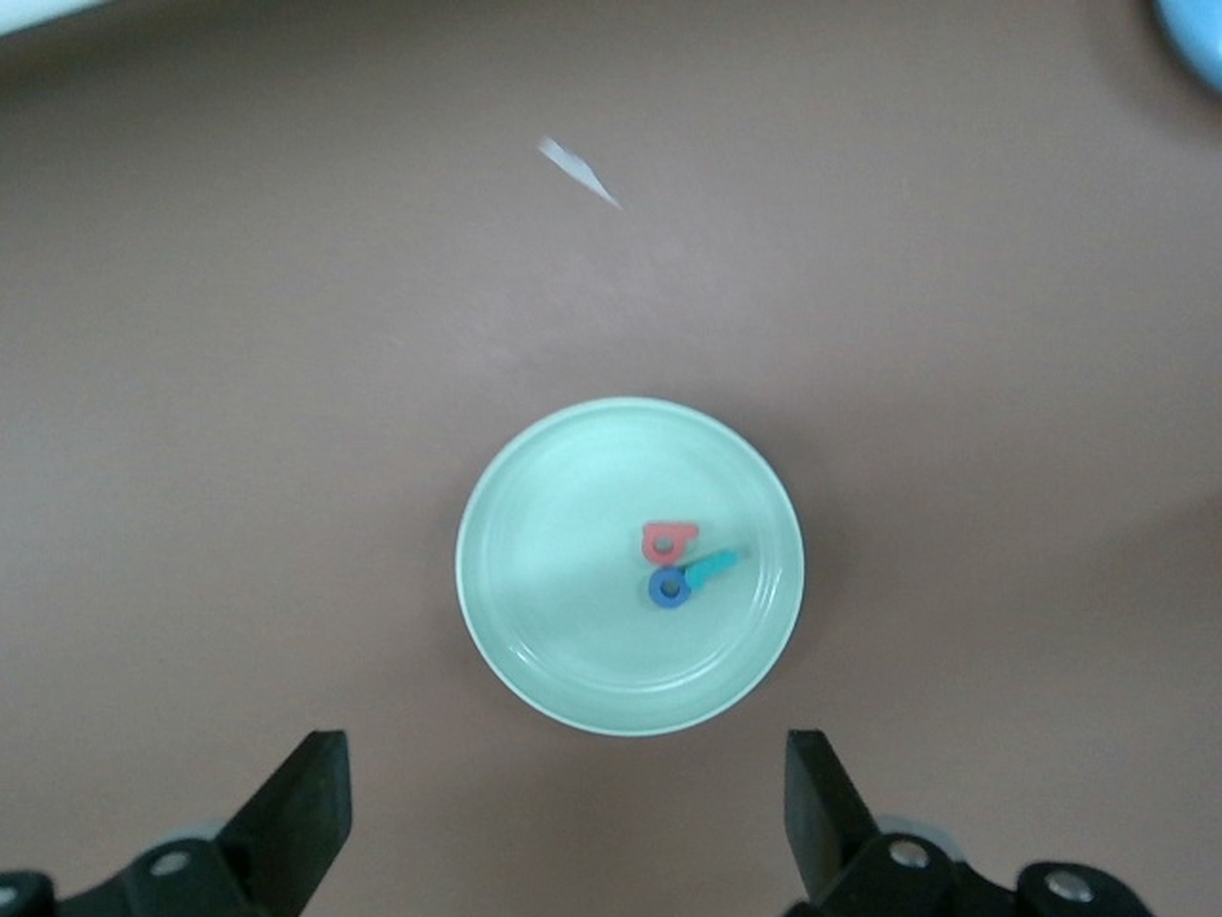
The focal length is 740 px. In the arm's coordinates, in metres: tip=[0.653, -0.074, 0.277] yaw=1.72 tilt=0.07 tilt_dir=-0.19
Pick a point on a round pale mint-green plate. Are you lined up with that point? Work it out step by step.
Round pale mint-green plate: pixel (566, 621)
Spot straight below the gripper: (610, 499)
Offset right in the picture: about -0.028 m
Offset up in the picture: about -0.074 m
Picture right, in the arm's axes = (cos(yaw), sin(yaw)) = (cos(1.72), sin(1.72)) = (-0.149, 0.989)
Picture up, in the arm's axes = (-sin(yaw), cos(yaw)) = (-0.989, -0.149)
Move = offset right * picture right + offset up * picture up = -0.028 * (-0.149, 0.989) + (-0.074) * (-0.989, -0.149) = (0.077, -0.017) m
Target = tip + move = (0.653, -0.074) + (0.077, -0.017) = (0.730, -0.091) m
Length of the move = sqrt(0.077^2 + (-0.017)^2) = 0.079 m
Lined up (within 0.02 m)? 0.079 >= 0.02, so no
